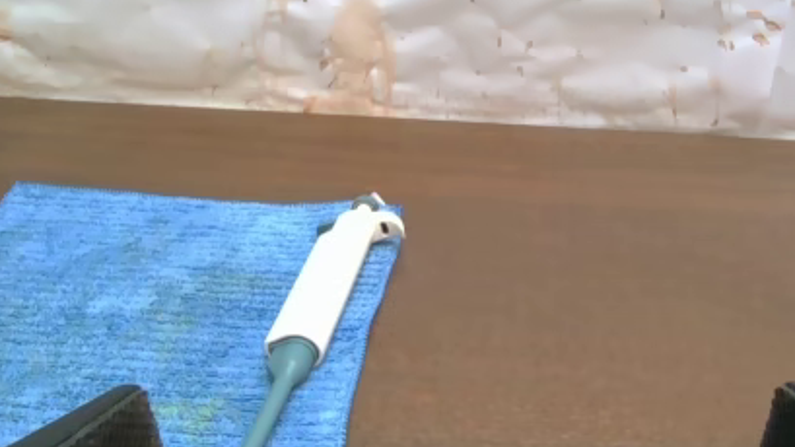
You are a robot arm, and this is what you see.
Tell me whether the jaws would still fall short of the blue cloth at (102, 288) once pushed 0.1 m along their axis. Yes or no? yes
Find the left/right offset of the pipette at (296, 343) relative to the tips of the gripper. 9.0 cm left.
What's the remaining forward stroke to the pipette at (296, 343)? Approximately 18.2 cm.
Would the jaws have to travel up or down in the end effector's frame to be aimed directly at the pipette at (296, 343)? To aim directly at the pipette at (296, 343), the end effector must shift, in its own frame, down.
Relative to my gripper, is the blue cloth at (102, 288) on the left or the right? Left, as far as I can tell.
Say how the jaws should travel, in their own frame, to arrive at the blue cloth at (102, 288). Go 22.4 cm left, 14.8 cm down and 22.9 cm forward.
